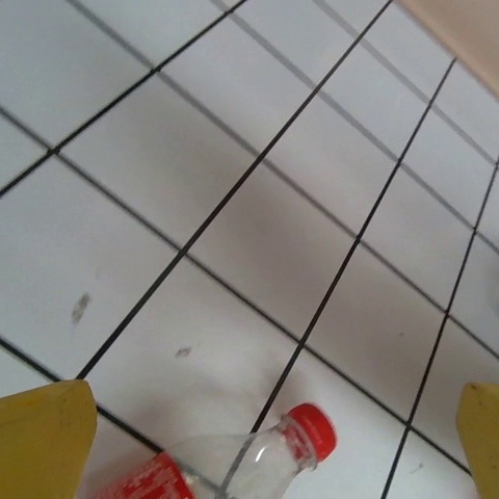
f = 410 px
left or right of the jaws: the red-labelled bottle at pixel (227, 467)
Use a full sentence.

In this image, the red-labelled bottle at pixel (227, 467) sits on the gripper's left.

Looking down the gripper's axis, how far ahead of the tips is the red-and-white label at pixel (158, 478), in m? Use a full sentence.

The axial distance from the jaws to the red-and-white label at pixel (158, 478) is 0.044 m.

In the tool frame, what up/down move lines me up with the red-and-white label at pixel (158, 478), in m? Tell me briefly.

Move the gripper 0.092 m down.

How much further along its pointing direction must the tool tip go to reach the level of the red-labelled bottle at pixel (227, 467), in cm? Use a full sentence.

Along where the gripper points, the separation between its tips and the red-labelled bottle at pixel (227, 467) is 8.5 cm.

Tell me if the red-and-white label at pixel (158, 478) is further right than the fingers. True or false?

false

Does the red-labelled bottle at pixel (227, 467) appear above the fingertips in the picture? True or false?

False.

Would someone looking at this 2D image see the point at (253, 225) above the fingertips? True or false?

True.

